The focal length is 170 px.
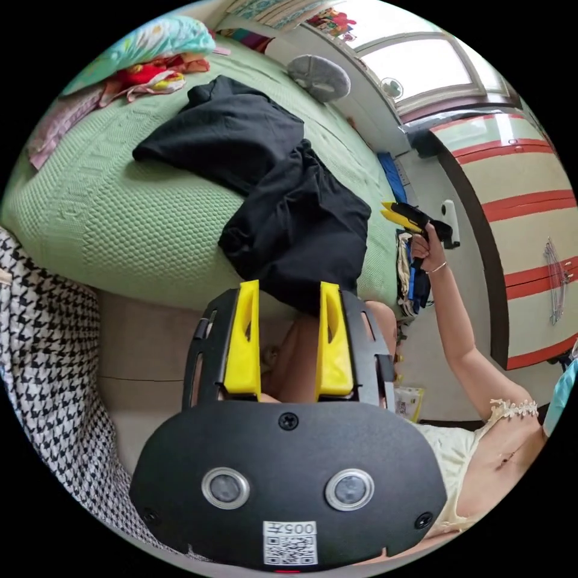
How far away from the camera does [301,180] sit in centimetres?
32.0

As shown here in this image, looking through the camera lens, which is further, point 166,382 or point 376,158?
point 376,158

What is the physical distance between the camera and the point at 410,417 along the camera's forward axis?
3.447 ft

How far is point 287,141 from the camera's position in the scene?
0.313 m

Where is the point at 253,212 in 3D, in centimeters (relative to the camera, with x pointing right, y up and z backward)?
(-6.2, 12.5, -24.5)

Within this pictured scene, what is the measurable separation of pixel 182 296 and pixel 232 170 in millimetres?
222

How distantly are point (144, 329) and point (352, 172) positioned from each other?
1070mm

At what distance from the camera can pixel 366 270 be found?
0.519m

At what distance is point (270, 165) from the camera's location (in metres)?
0.260

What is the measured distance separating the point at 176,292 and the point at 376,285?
590 mm

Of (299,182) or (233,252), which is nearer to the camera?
(233,252)

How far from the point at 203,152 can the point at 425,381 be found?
2025 millimetres

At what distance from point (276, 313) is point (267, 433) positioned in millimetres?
335

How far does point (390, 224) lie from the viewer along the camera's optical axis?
0.837 m

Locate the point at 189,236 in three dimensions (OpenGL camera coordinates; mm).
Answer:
(-142, 77, -200)

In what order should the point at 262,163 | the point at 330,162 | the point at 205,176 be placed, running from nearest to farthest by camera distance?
the point at 205,176 → the point at 262,163 → the point at 330,162

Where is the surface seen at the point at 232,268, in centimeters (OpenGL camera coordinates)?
(-9.4, 3.8, -25.2)

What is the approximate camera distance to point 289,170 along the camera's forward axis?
0.967 ft

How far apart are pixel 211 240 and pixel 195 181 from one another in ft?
0.343

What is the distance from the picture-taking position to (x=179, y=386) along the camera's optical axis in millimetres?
523

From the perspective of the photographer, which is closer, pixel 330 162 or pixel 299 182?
pixel 299 182

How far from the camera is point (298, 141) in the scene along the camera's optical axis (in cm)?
35.0

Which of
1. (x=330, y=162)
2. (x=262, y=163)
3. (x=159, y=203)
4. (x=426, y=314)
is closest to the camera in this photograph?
(x=159, y=203)
